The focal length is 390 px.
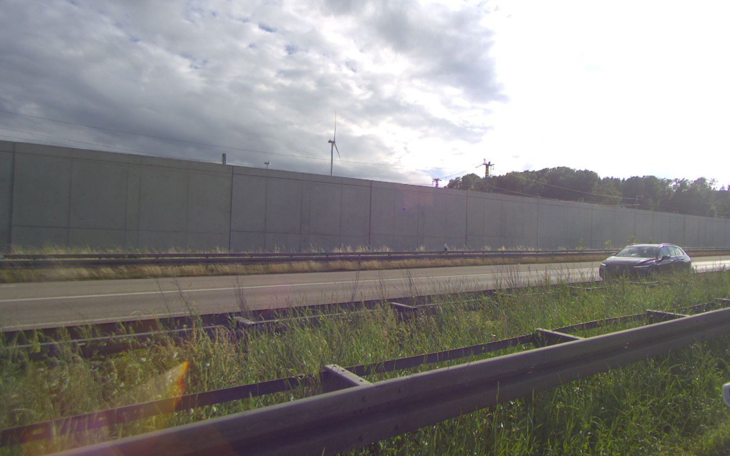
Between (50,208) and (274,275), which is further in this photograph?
(50,208)

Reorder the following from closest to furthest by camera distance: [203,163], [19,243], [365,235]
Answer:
1. [19,243]
2. [203,163]
3. [365,235]

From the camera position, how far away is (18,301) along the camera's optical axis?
8925 millimetres

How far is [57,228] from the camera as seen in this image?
19.2 meters

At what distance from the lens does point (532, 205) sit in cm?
3903

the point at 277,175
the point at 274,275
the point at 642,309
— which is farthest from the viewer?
the point at 277,175

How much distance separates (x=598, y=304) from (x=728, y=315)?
144 centimetres

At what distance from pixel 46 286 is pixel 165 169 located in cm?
1152

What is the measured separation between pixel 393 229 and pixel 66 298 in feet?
74.9

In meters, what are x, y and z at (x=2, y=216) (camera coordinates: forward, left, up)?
(18.18, 17.00, 0.53)

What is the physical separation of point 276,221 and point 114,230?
8762mm

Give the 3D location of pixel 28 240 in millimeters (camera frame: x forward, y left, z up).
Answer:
(18613, 16174, -570)

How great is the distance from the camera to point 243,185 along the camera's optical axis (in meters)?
24.0

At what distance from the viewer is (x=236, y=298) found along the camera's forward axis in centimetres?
950

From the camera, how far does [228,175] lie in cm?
2349

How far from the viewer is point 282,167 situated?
2529 cm

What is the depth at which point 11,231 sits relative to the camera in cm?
1833

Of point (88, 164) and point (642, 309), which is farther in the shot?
point (88, 164)

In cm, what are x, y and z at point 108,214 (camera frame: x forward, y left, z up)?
(2034, 1344, 69)

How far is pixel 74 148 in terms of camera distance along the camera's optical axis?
19.6m

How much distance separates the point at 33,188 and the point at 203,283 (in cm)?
1284

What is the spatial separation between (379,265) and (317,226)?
692 cm
